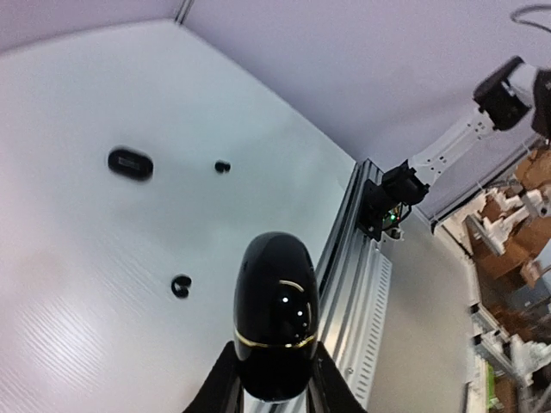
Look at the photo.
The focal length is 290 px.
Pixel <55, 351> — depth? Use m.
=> Depth: 0.21m.
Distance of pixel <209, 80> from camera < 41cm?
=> No.
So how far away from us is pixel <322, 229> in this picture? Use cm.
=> I'd say 53cm.
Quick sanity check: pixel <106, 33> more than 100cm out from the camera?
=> No.
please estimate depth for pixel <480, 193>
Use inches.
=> 28in or so.
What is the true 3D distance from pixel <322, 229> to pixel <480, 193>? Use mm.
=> About 553mm, straight-line.
